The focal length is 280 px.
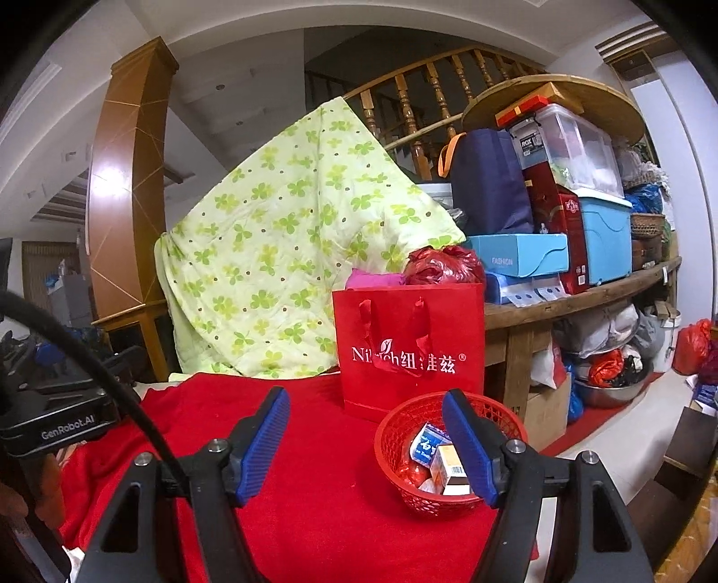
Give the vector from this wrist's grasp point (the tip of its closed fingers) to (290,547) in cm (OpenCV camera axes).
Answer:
(-12.0, 34.0, 19.2)

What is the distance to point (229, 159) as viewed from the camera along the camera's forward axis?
3459 millimetres

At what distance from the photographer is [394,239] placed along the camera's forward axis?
0.865m

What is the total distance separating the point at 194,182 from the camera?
3.527 metres

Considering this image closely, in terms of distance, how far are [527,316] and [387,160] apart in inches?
34.19

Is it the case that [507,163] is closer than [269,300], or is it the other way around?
[507,163]

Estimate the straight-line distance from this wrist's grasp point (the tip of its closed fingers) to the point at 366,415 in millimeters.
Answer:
595

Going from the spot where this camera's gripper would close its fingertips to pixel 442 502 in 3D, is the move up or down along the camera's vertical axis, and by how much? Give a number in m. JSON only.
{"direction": "down", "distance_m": 0.197}

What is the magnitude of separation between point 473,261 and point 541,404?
60.6cm

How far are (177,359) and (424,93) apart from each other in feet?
13.257

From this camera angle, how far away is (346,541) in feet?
1.094

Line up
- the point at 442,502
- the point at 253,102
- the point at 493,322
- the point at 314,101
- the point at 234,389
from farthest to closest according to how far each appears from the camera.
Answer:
the point at 314,101 → the point at 253,102 → the point at 234,389 → the point at 493,322 → the point at 442,502

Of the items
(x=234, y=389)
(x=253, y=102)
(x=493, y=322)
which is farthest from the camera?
(x=253, y=102)

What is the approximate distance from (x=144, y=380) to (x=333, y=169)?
1406mm

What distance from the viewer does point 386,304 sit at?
22.91 inches

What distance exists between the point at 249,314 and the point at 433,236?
3.031 ft

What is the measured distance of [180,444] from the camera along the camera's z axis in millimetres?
634

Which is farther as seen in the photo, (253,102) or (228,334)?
(253,102)

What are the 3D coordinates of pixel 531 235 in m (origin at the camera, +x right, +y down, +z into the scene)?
(0.438, -0.212, 0.605)

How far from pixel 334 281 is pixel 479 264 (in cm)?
65.3

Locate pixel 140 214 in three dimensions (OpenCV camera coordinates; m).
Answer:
(-1.163, -0.534, 1.014)

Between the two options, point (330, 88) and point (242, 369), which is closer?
point (242, 369)

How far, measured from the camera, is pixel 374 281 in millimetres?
809

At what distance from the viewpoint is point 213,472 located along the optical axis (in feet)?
0.234

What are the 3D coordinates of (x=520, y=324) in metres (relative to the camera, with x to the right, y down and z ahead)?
(0.418, 0.020, 0.653)

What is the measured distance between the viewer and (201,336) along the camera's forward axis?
1127 millimetres

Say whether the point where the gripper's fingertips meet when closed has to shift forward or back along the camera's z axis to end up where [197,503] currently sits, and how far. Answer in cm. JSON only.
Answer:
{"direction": "back", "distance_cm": 7.2}
